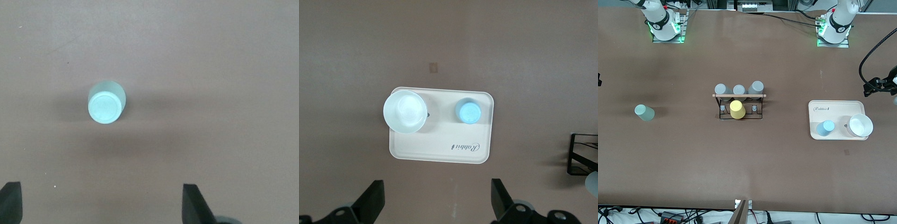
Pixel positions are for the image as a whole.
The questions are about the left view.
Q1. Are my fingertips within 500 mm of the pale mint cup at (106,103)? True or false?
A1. true

